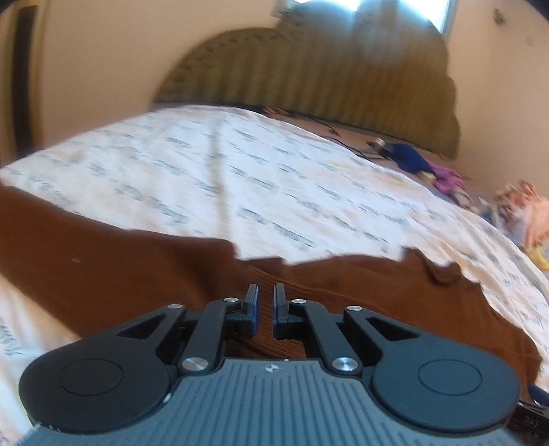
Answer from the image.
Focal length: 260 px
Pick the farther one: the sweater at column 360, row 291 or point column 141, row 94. point column 141, row 94
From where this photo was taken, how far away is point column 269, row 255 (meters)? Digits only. 0.248
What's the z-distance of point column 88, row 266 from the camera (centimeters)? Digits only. 17.0
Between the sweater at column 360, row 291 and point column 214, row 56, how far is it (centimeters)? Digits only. 85.6
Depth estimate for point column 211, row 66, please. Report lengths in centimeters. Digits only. 72.9
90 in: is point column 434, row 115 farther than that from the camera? No.
